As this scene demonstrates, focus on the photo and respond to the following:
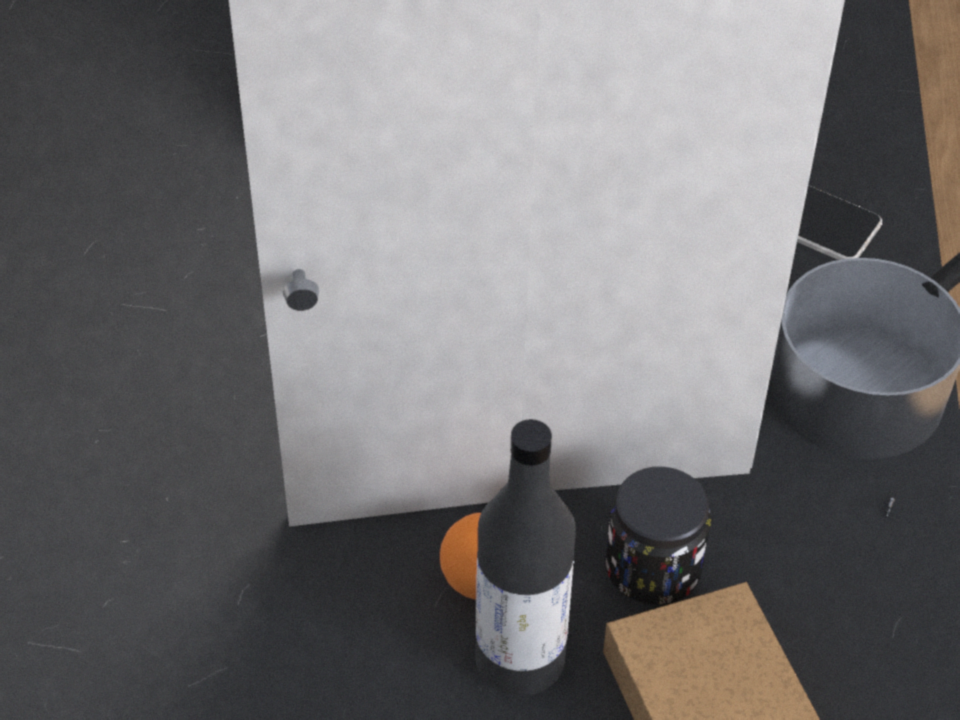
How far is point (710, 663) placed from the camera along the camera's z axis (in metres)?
1.51

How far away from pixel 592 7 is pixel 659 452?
51.5 centimetres

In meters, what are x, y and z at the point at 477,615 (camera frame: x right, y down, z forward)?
(-0.002, 0.208, 1.503)

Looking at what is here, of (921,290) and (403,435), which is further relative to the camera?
(921,290)

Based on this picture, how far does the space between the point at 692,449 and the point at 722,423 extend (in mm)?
41

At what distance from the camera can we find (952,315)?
1.72 metres

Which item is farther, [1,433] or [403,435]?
[1,433]

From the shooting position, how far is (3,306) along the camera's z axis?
1826mm

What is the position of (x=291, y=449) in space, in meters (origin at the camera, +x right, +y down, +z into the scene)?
(-0.160, 0.076, 1.569)

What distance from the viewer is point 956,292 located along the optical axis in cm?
298.0

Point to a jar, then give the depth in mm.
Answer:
[658, 535], 1533 mm

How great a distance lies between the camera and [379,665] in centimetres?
156.1

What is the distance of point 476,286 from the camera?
1453mm

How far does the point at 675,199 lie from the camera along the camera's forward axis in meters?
1.42

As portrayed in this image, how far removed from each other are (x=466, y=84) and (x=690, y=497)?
17.63 inches

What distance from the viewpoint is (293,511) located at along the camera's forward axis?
1635mm

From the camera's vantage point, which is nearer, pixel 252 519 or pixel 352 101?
pixel 352 101

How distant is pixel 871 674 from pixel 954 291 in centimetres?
153.4
